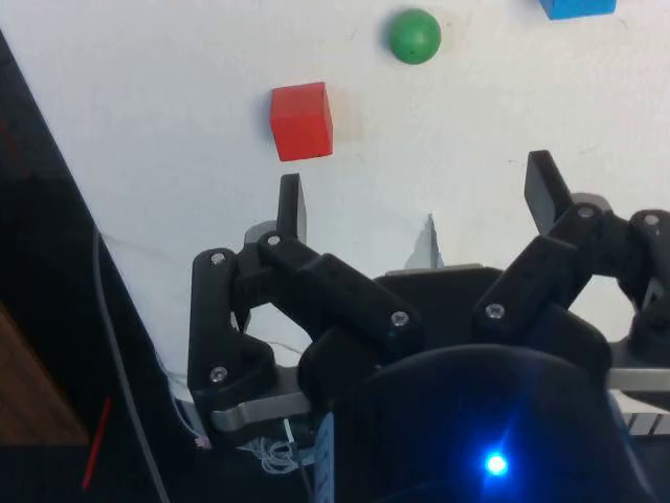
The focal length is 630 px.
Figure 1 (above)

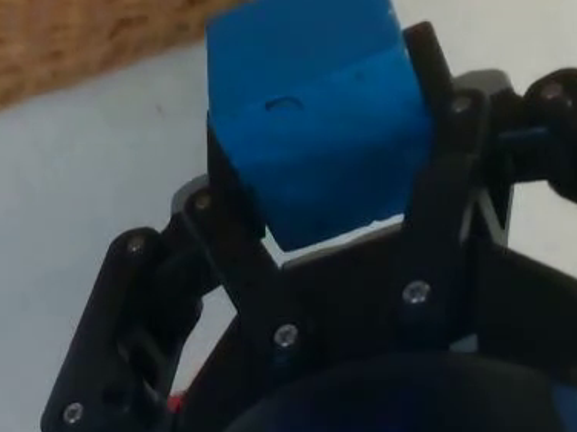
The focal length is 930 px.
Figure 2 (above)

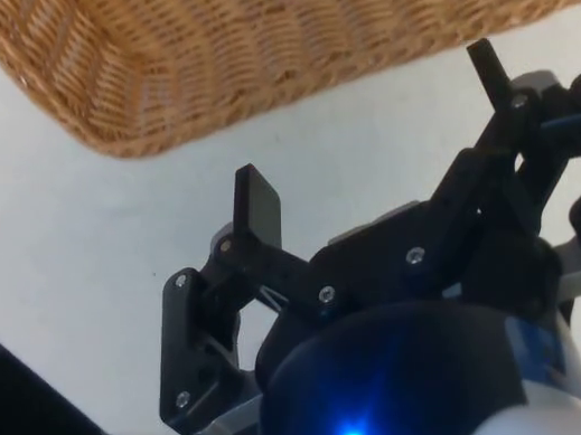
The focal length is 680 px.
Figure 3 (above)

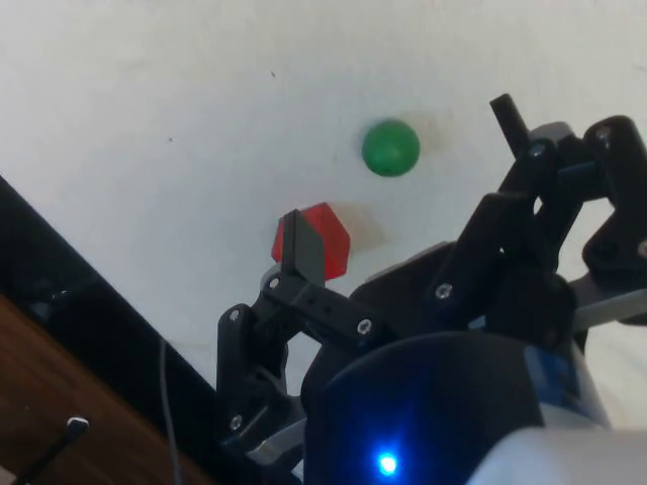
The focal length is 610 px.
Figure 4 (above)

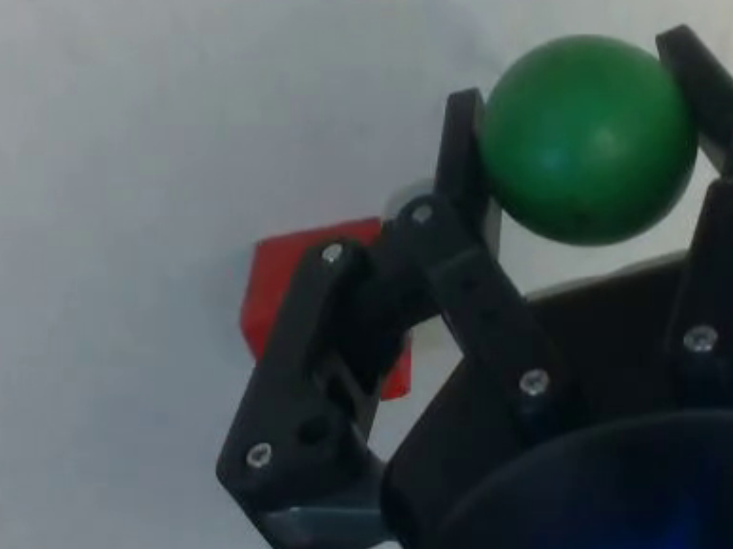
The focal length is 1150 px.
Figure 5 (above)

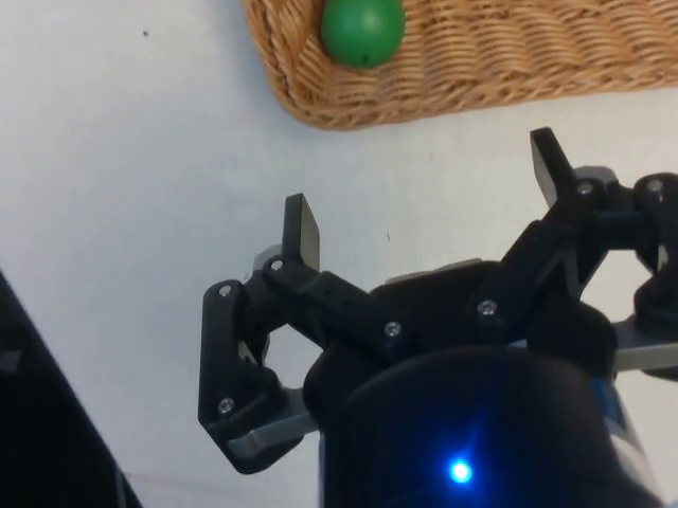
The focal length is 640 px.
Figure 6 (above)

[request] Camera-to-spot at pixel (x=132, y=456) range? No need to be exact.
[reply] 24 inches.
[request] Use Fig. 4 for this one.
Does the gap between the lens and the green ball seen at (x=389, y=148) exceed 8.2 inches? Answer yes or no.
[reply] Yes.
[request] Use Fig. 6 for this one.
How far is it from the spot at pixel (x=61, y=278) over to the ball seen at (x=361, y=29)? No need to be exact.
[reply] 12 inches.
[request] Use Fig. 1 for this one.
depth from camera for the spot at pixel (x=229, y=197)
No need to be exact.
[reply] 27 inches.
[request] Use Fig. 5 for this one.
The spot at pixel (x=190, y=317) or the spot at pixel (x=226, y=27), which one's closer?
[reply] The spot at pixel (x=226, y=27).
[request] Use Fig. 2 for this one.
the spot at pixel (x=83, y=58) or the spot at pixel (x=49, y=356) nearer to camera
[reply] The spot at pixel (x=83, y=58).
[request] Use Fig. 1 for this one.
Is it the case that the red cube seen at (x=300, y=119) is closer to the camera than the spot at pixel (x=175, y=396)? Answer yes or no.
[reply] Yes.
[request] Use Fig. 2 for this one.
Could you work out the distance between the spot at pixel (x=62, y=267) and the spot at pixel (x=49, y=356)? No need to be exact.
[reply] 3 inches.
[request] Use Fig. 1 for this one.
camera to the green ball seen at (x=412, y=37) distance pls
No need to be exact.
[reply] 20 inches.
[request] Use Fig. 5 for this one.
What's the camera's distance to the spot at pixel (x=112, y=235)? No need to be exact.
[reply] 18 inches.
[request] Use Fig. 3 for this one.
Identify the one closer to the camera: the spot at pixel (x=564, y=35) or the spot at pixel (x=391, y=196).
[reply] The spot at pixel (x=564, y=35).
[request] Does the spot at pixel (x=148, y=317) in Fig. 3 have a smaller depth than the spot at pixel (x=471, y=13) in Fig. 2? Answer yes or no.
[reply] No.
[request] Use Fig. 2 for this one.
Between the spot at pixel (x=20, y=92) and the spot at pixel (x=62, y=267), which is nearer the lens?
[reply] The spot at pixel (x=20, y=92).
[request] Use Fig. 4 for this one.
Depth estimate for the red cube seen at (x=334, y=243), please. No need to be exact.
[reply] 21 inches.
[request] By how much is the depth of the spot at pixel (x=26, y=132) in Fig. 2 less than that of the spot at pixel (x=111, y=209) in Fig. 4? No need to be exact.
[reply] 6 inches.
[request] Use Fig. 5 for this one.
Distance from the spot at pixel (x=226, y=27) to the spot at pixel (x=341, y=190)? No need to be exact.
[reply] 3 inches.
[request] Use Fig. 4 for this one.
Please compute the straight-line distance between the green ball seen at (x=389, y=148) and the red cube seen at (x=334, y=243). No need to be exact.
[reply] 5 inches.
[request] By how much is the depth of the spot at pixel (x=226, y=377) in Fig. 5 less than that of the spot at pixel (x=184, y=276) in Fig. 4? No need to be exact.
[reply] 6 inches.
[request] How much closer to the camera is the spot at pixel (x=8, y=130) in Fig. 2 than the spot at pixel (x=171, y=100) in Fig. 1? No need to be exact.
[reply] 7 inches.
